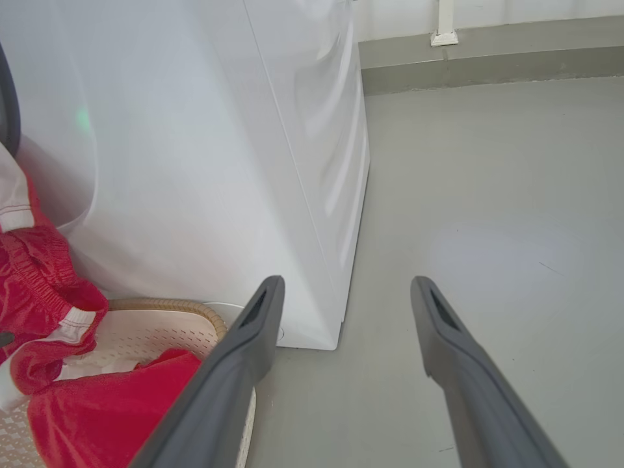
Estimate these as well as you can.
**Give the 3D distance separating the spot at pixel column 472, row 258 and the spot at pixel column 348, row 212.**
21.4 cm

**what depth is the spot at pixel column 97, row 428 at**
30.1 cm

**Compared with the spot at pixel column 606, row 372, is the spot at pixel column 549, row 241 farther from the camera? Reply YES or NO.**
YES

